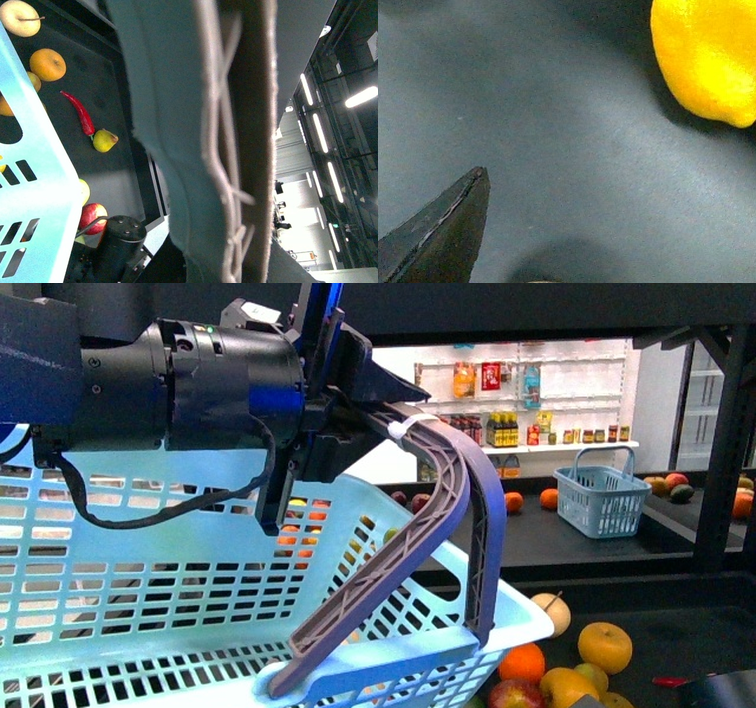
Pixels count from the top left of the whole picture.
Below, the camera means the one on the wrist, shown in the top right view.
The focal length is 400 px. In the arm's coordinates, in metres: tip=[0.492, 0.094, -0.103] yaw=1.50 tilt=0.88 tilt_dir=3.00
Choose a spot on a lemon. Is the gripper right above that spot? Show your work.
Lemon: pixel (717, 38)
Where the gripper would land: (607, 214)
Error right in the picture ≈ 0.046 m
Error up in the picture ≈ 0.077 m
Picture right, in the arm's axes = (cos(yaw), sin(yaw)) = (cos(1.50), sin(1.50)) = (0.071, 0.997)
Picture up, in the arm's axes = (-sin(yaw), cos(yaw)) = (-0.997, 0.071)
Move = error right × picture right + error up × picture up = 0.046 × (0.071, 0.997) + 0.077 × (-0.997, 0.071) = (-0.074, 0.051) m
Goal = tip + move = (0.492, 0.094) + (-0.074, 0.051) = (0.418, 0.145) m
Distance to move = √((-0.074)² + 0.051²) = 0.090 m
Lined up (within 0.02 m)? 0.090 ≥ 0.02, so no
